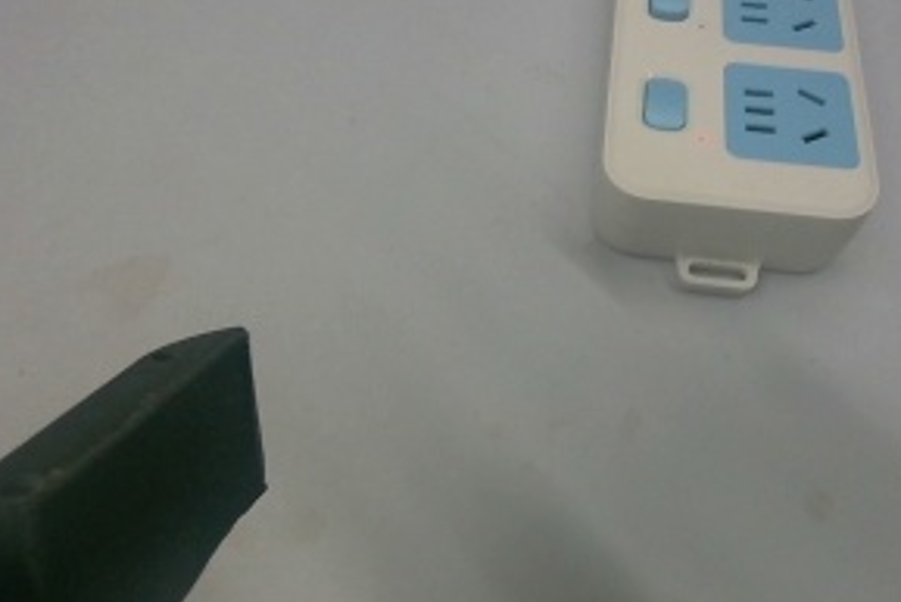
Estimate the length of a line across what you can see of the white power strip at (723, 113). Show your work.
Physical size ≈ 6.8 cm
Edges: (609, 113), (865, 113)
Size in pixels = 865 - 609 = 256 px
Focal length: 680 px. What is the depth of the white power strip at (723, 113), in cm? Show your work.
Distance from the camera = focal length · physical size / size in pixels = 680 · 6.8 / 256 = 18.1 cm
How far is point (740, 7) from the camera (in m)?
0.199
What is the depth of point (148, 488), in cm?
6.9
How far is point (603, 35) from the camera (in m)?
0.236
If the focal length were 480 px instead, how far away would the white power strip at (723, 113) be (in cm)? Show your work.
Distance from the camera = focal length · physical size / size in pixels = 480 · 6.8 / 256 = 12.8 cm
